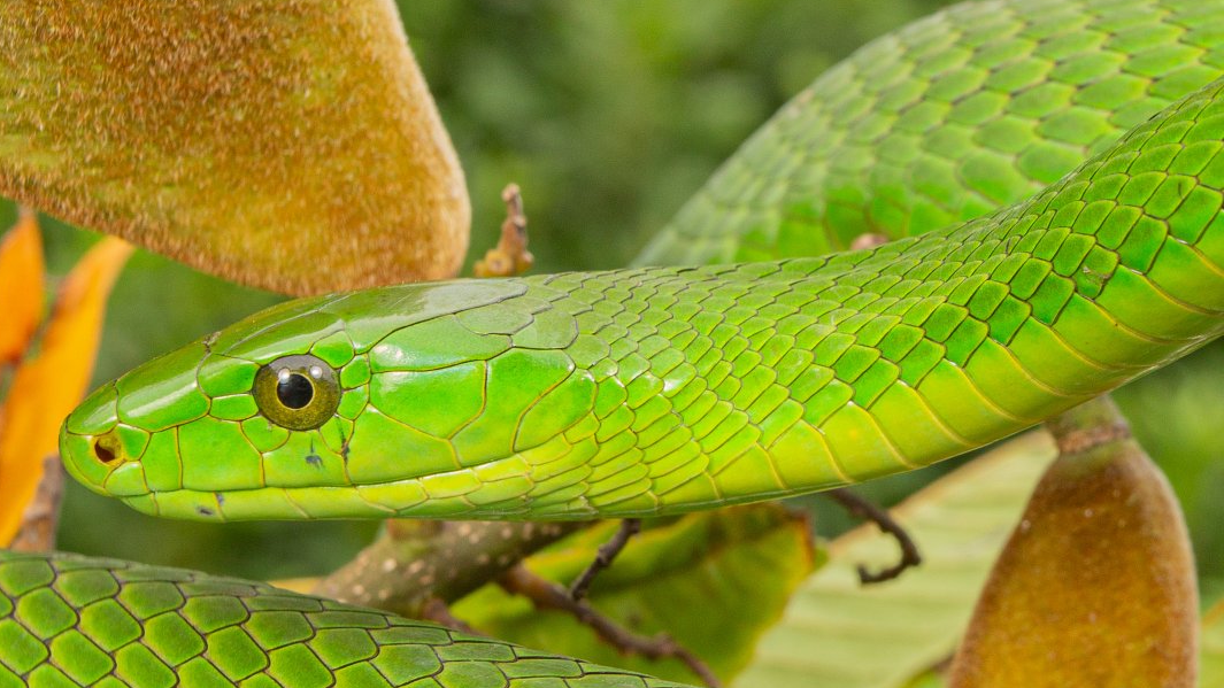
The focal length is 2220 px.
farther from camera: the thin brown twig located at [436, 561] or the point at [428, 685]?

The thin brown twig located at [436, 561].

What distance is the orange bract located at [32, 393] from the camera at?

17.9 cm.

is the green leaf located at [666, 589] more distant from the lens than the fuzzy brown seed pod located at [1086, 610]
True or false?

True.

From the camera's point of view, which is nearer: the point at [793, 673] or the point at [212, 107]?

The point at [212, 107].

